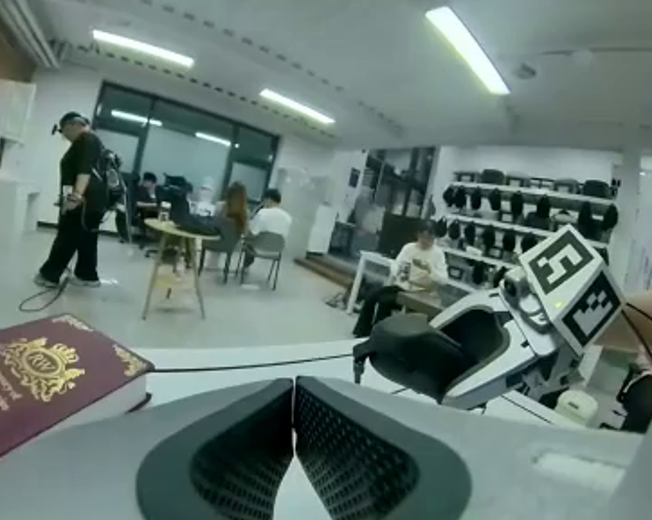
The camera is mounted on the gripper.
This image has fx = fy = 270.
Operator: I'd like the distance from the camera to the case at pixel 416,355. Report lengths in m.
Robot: The case at pixel 416,355 sits 0.229m from the camera.
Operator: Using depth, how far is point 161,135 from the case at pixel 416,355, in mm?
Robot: The vector from point 161,135 to the case at pixel 416,355 has a length of 5148mm.
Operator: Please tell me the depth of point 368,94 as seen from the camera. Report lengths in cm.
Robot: Point 368,94 is at a depth of 337.7cm.
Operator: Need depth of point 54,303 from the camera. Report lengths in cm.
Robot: Along the camera's viewing axis, point 54,303 is 147.7cm out.
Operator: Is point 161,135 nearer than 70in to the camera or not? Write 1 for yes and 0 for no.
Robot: 0
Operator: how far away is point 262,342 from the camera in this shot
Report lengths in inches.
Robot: The camera sees point 262,342 at a depth of 81.9in.
